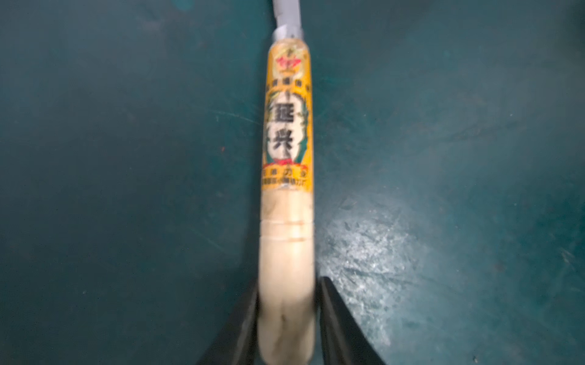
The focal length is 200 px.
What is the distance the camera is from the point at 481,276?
4.04 inches

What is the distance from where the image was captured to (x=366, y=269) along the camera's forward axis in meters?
0.099

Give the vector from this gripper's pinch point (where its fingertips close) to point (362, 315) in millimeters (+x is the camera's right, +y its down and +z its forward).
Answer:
(34, 11, 2)

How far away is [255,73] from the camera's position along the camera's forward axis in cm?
10.8

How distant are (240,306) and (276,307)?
0.53 inches

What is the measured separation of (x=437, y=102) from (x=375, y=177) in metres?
0.054

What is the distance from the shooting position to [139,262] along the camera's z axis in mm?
93

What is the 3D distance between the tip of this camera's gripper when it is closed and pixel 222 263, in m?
0.034

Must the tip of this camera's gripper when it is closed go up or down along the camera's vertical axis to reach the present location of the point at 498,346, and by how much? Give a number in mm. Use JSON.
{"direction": "down", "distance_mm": 27}

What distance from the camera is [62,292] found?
0.090 metres

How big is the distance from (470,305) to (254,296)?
0.106m

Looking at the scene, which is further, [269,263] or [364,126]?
[364,126]

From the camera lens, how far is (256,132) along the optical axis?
0.104 m

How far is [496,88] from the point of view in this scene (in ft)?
0.380

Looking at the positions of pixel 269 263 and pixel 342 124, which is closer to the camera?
pixel 269 263

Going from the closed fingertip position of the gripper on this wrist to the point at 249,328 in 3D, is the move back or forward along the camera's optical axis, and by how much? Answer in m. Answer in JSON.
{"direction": "back", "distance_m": 0.023}

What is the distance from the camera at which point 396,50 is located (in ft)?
0.377

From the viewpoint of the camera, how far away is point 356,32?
11.5 centimetres

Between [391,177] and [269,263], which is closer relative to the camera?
[269,263]

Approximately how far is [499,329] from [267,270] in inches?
4.68

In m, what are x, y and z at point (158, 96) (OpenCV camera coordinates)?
(-0.066, -0.038, 0.103)

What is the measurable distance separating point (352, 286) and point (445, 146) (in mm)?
85

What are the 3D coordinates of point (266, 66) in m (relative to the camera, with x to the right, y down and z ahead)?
(-0.013, -0.056, 0.109)

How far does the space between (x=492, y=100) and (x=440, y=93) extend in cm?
3.1

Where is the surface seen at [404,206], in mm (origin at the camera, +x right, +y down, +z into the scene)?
(59, 14, 104)
